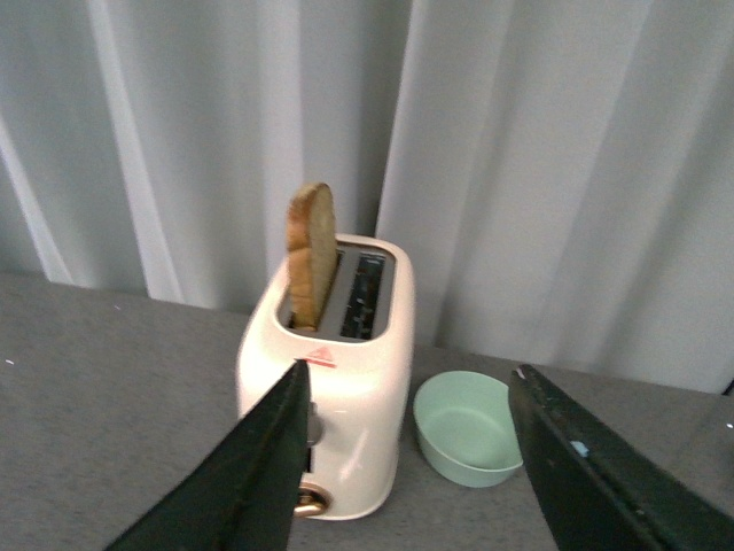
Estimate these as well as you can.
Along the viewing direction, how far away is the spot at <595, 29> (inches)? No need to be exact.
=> Looks like 15 inches.
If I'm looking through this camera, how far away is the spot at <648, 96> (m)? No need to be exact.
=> The spot at <648, 96> sits about 0.42 meters away.
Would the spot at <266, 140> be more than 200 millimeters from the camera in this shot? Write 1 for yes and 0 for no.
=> 1
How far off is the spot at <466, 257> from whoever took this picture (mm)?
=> Somewhere near 536 millimeters.
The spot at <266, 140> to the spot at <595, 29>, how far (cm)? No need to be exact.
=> Looks like 32 centimeters.
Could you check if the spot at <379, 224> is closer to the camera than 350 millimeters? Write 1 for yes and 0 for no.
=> 0
